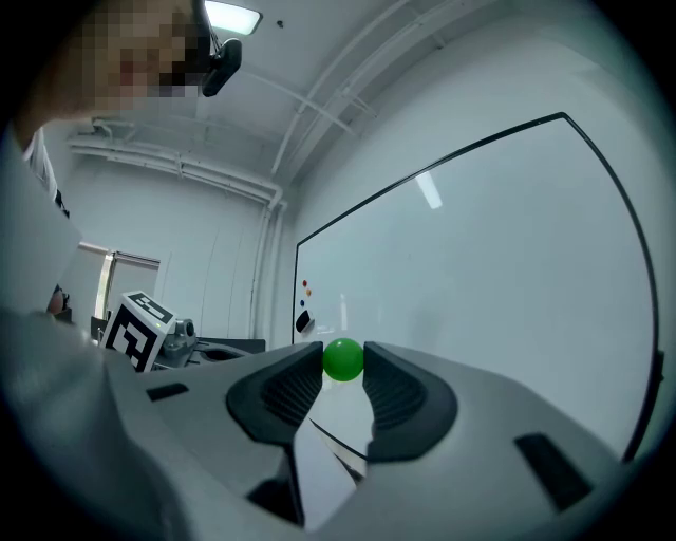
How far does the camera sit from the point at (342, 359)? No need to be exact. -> Approximately 10 cm
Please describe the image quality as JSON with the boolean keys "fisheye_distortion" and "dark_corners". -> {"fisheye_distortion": true, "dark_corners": true}
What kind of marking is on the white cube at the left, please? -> Black, blocky square marker patterns
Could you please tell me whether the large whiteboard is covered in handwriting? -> No, it looks blank.
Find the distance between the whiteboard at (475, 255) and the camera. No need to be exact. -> Approximately 27 cm
